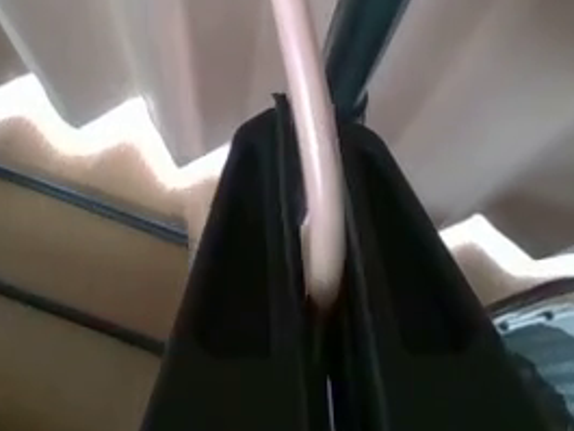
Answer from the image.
Prompt: Camera-to-point at (33, 144) range? No need to be exact.
Response: approx. 101cm

Prompt: Compute the norm of the vector from the point at (209, 70) to the point at (59, 312). No need to be exact.
Response: approx. 41cm

Prompt: What's the extra depth of the point at (159, 146) beyond the point at (209, 70)? No need to be exact.
Response: approx. 23cm

Prompt: What distance separates the point at (33, 144) from the point at (115, 16)? No need to be exact.
Response: approx. 34cm

